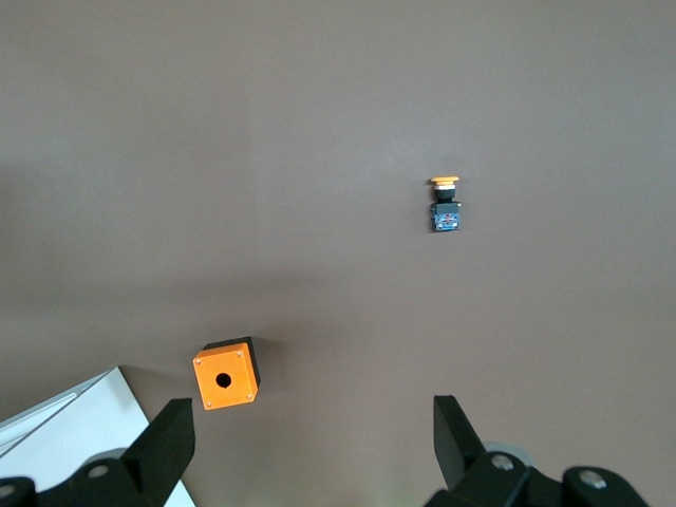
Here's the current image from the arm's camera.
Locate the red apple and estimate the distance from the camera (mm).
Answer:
no red apple in this image
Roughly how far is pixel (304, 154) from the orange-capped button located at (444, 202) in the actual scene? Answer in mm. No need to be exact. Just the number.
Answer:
212
